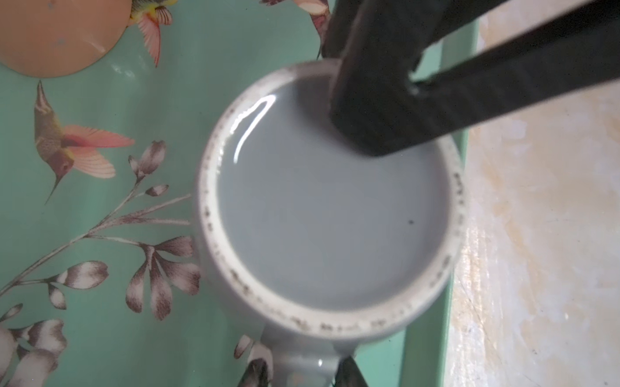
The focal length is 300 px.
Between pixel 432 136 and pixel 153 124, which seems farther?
pixel 153 124

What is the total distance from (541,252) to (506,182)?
42mm

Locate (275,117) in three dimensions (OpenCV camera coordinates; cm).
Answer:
(-0.9, -1.8, 7.7)

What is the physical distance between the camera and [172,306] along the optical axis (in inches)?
5.73

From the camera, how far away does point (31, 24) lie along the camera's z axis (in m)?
0.147

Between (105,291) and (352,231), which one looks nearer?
(352,231)

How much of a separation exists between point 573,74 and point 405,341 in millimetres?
132

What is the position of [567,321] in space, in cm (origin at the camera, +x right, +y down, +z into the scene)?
(14.0, 6.6, 16.3)

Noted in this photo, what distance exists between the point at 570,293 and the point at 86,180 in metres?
0.275

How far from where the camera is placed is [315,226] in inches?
2.84

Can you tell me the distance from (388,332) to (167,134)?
0.518 ft

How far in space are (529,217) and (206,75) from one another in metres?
0.208

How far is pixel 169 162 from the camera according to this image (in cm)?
16.6

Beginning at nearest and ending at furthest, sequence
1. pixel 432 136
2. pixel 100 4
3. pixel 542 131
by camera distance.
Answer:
pixel 432 136
pixel 100 4
pixel 542 131

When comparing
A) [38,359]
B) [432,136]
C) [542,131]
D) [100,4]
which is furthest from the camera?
[542,131]

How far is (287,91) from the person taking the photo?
0.078 m

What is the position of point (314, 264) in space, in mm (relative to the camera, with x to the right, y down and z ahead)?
(1, 16, 69)

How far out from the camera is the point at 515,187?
0.182 metres

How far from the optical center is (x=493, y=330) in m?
0.159

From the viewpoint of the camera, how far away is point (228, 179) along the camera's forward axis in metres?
0.071

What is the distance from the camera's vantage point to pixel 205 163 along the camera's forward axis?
71 millimetres

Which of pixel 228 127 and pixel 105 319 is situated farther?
pixel 105 319

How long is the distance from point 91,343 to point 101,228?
54mm
